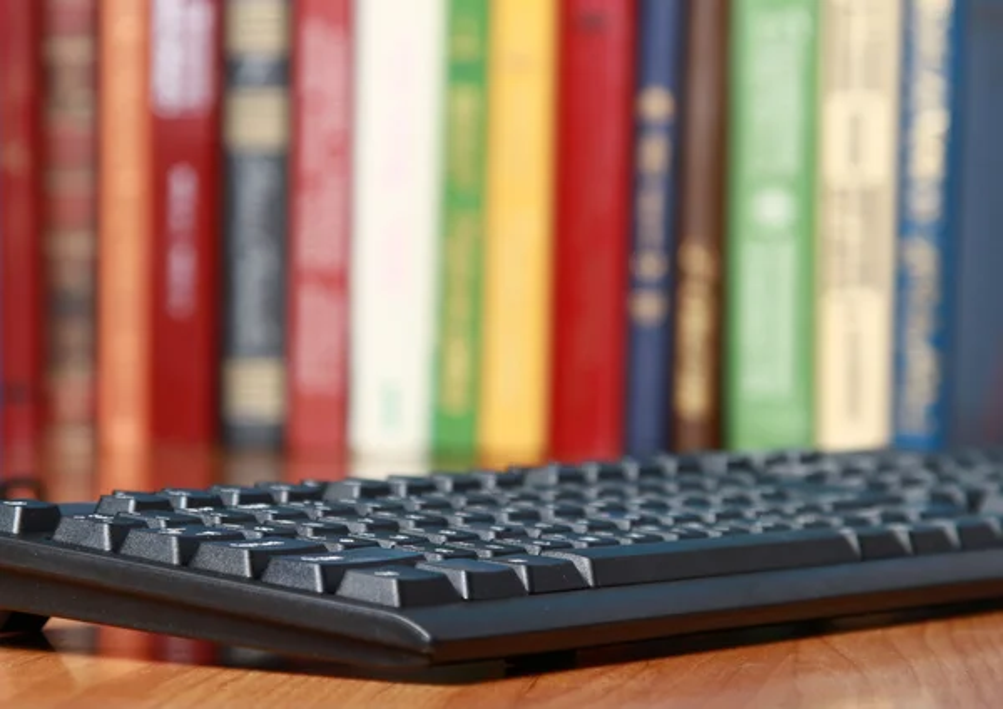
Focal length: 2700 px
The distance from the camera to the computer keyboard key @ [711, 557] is 73cm.
